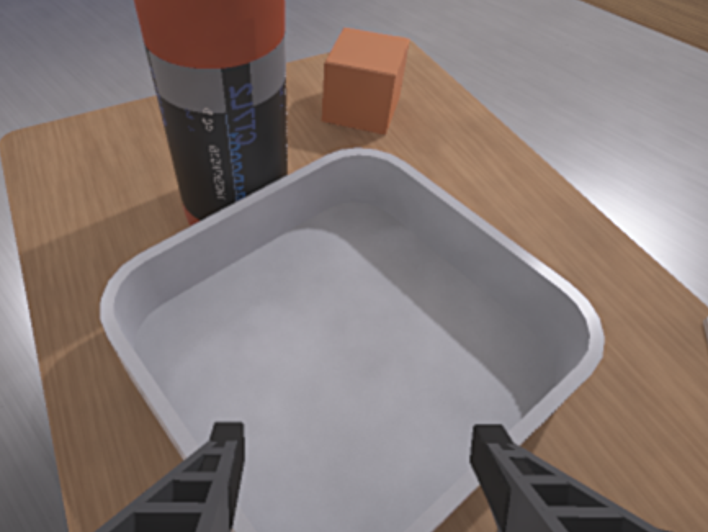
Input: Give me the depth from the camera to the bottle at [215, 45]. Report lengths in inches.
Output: 8.9
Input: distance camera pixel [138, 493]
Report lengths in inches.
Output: 9.2
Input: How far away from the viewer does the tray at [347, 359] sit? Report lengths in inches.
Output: 11.2
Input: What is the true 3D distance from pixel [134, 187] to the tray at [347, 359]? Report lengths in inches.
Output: 7.6
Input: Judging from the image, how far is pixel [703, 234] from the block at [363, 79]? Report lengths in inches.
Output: 9.7
